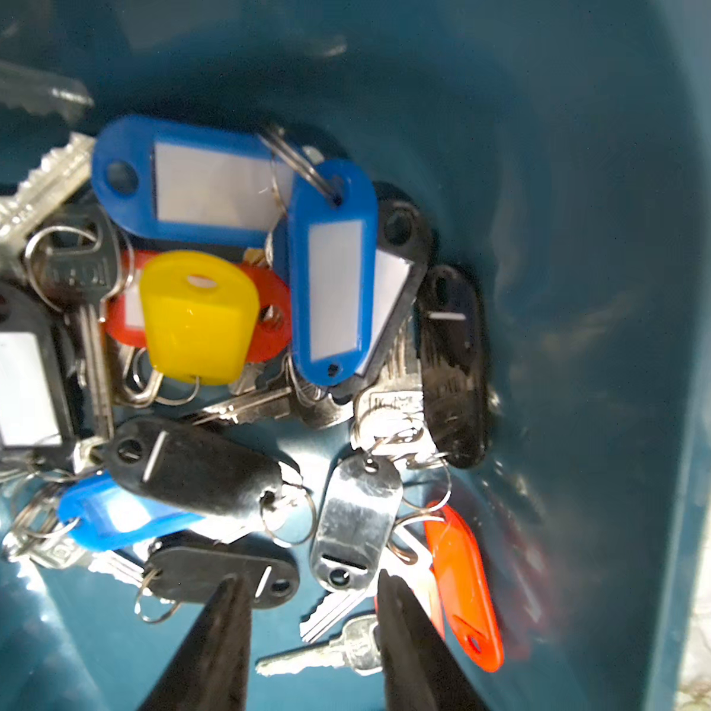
Operator: Which object has less sideways clearance from the picture's left border, the silver key at x=352, y=650 or the yellow-tagged key at x=198, y=294?
Robot: The yellow-tagged key
Operator: If paper is unrolled rightward across the image from beyond both, which of the yellow-tagged key at x=198, y=294 or the black-tagged key at x=451, y=322 vanishes under it first?
Robot: The yellow-tagged key
Operator: Does the silver key at x=352, y=650 fail to be farther from the camera than the black-tagged key at x=451, y=322?
Robot: No
Operator: In a camera coordinate system whose z axis points into the scene, would the yellow-tagged key at x=198, y=294 sit at a higher z than the silver key at x=352, y=650?
Robot: No
